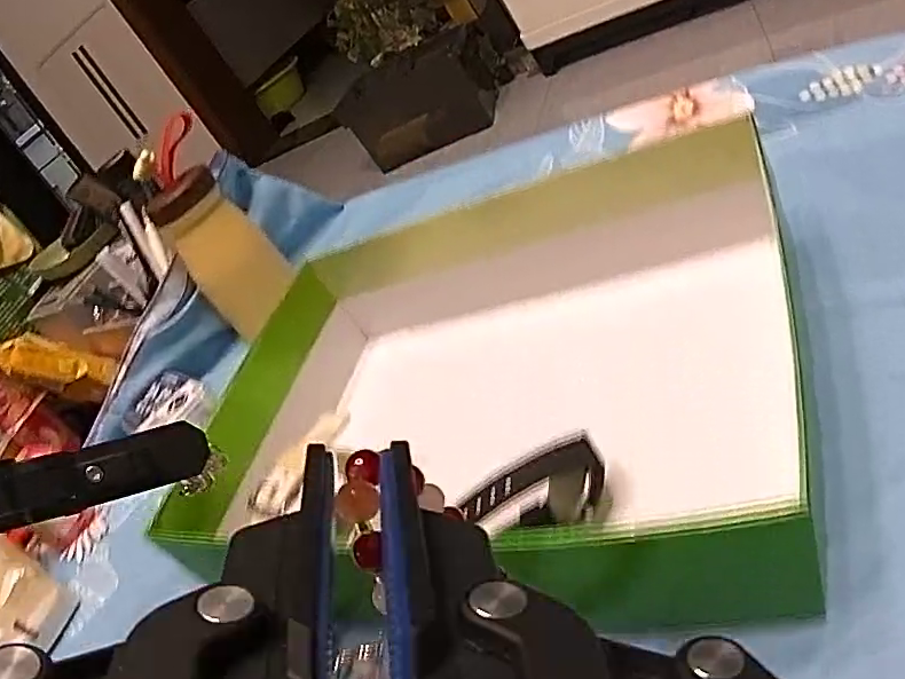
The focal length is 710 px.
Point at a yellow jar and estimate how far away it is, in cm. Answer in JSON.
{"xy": [230, 260], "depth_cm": 53.6}
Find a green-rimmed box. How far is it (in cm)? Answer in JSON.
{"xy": [618, 301], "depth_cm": 34.9}
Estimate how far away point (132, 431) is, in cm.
50.1
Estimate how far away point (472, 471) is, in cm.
32.1
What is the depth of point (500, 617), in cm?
7.6
